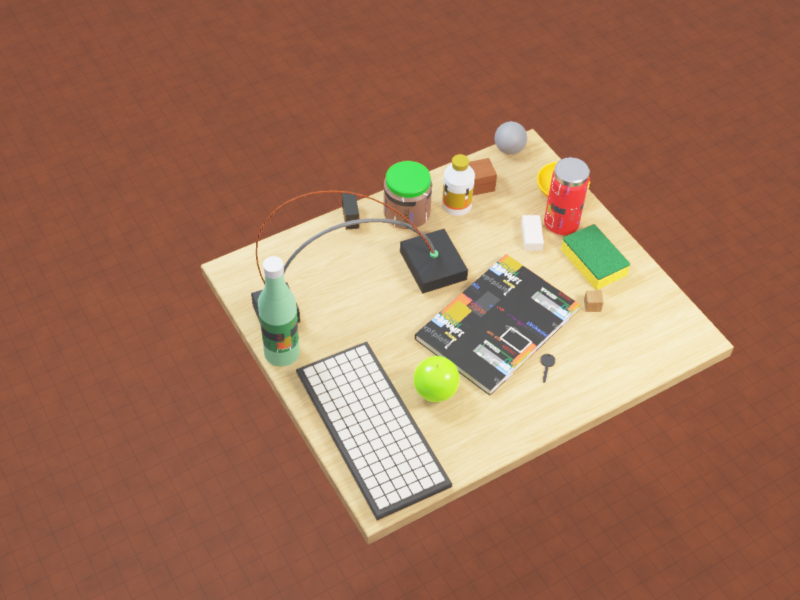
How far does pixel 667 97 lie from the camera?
3.73m

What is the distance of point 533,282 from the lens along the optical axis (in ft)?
6.61

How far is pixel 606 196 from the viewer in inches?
136.01

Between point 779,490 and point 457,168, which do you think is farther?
point 779,490

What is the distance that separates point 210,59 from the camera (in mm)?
3793

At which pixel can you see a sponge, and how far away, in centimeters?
(595, 256), 203.1 centimeters

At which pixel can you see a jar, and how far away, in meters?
[408, 193], 2.028 meters

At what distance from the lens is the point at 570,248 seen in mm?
2046

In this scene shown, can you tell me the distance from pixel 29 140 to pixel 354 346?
202.0 cm

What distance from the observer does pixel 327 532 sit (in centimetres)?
276.1

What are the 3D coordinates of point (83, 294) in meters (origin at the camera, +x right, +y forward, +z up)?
(-0.874, 3.185, 0.015)

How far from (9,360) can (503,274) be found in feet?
5.24

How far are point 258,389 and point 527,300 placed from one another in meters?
1.20

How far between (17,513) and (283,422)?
0.68 metres

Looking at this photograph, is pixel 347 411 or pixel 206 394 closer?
pixel 347 411

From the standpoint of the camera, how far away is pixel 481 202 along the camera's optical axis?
2.15 metres

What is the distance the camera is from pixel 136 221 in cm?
335.3

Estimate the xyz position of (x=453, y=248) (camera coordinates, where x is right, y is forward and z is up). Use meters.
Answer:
(0.094, 2.037, 0.091)

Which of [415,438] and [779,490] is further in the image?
[779,490]
